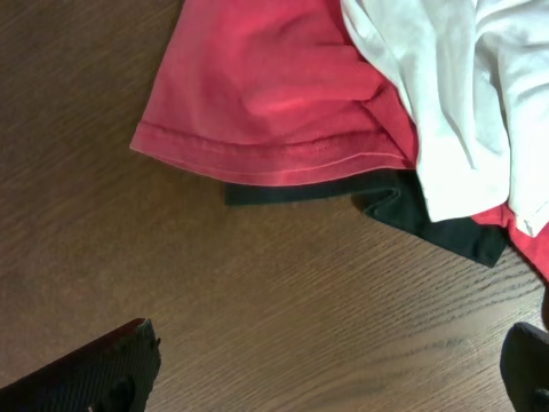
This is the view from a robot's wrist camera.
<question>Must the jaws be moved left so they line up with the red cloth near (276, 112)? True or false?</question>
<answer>true</answer>
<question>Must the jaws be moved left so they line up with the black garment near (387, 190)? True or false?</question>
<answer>false</answer>
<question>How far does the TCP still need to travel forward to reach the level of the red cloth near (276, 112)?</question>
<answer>126 millimetres</answer>
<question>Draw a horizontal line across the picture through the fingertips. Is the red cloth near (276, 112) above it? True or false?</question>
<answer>true</answer>
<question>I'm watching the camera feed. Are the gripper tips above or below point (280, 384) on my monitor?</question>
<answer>above</answer>
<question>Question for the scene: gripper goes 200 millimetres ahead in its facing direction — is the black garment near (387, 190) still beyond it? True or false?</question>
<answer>false</answer>
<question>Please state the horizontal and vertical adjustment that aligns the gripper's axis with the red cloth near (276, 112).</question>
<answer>left 29 millimetres, up 34 millimetres</answer>
